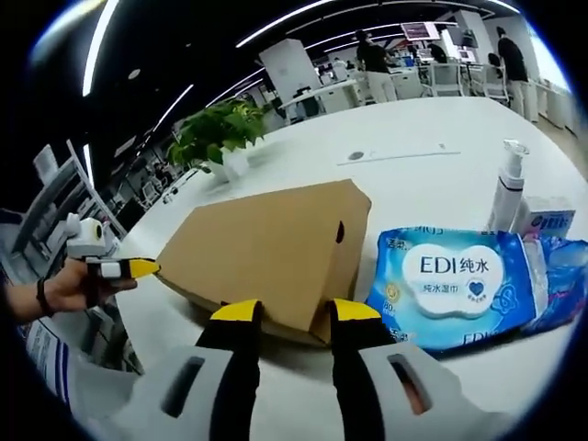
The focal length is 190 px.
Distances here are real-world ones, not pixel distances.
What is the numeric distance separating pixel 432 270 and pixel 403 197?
0.524 ft

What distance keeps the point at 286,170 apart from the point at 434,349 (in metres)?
0.52

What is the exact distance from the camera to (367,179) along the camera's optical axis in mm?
345

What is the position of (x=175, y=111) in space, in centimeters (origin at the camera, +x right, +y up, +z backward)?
(-380.6, 334.6, -460.5)

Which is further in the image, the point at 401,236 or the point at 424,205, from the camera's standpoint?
the point at 424,205

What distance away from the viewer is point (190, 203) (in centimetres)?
73.5

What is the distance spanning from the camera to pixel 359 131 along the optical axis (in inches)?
21.52

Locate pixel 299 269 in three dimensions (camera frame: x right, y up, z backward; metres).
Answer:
(0.003, -0.036, -0.130)

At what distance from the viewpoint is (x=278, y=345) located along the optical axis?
0.18m

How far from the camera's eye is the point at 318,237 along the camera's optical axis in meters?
0.14

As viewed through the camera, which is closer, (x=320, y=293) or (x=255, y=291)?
(x=320, y=293)

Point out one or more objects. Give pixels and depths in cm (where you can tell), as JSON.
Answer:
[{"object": "white pump bottle", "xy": [507, 188]}, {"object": "box", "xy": [265, 248], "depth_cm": 15.9}]

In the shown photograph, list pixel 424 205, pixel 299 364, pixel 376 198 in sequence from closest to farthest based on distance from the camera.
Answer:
pixel 299 364, pixel 424 205, pixel 376 198

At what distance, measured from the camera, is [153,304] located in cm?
32.2

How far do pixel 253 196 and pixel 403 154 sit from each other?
1.081 feet

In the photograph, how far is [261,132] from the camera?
607 millimetres

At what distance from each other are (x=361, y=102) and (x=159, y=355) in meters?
3.45

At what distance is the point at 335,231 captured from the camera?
14.1 cm
